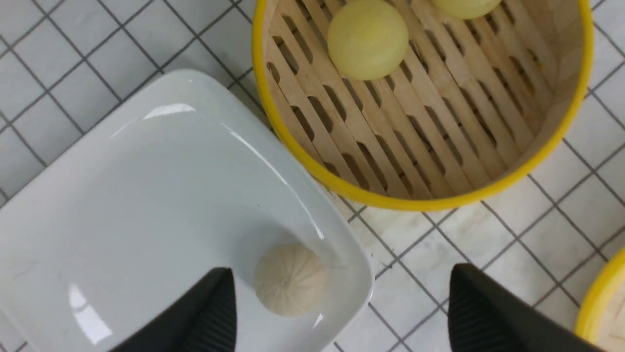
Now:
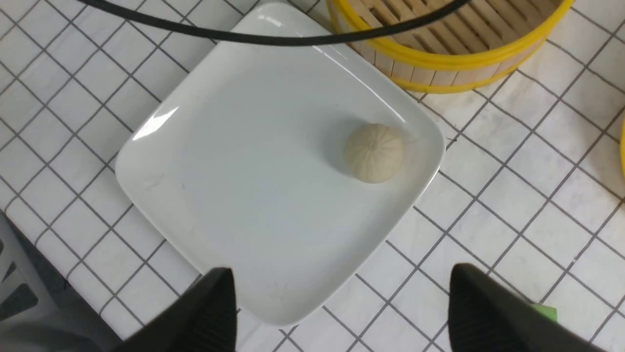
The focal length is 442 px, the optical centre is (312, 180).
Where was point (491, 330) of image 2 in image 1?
on the gripper
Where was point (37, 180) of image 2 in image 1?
out of view
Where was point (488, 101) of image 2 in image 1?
[435, 228]
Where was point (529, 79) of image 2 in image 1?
[487, 210]
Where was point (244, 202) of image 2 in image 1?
[131, 311]
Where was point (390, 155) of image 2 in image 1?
[305, 296]
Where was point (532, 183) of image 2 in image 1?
hidden
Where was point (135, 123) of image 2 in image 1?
[12, 189]
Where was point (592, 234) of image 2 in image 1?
out of view
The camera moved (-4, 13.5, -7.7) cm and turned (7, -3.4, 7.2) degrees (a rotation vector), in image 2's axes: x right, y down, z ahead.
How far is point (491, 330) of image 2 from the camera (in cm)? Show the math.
In image 1: it moves with the camera, so can't triangulate
Depth ≈ 8.3 cm
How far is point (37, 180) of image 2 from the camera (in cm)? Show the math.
In image 1: out of view, so can't triangulate
Depth ≈ 44.3 cm
